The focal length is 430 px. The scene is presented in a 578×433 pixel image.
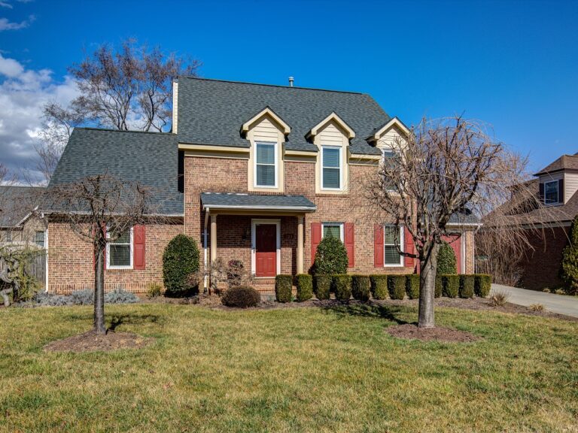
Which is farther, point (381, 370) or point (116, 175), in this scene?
point (116, 175)

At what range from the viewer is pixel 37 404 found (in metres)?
5.19

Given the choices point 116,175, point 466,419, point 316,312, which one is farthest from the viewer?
point 116,175

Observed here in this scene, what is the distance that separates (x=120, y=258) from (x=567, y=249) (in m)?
17.6

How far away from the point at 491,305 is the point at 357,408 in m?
10.3

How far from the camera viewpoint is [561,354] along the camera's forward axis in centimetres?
775

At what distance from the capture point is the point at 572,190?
65.8ft

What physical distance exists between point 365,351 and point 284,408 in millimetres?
2934

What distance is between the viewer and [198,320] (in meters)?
10.5

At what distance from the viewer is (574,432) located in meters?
4.58

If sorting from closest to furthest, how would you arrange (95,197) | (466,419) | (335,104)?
(466,419)
(95,197)
(335,104)

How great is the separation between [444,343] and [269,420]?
4.79m

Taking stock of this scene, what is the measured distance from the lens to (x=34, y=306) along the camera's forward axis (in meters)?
12.5

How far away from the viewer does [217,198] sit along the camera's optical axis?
14.7 metres

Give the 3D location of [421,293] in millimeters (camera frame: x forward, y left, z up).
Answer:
(9383, -2921, -1697)

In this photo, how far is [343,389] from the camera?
5.71m

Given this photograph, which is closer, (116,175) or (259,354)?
(259,354)

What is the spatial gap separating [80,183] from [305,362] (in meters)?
5.35

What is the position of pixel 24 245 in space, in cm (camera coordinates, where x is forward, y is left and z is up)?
(1318, 817, -90)

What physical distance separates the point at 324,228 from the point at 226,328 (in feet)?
25.3

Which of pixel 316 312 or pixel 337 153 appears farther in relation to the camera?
pixel 337 153

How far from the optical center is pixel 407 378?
20.4 feet

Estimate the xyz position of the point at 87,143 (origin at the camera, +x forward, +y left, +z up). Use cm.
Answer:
(1702, 803, 290)
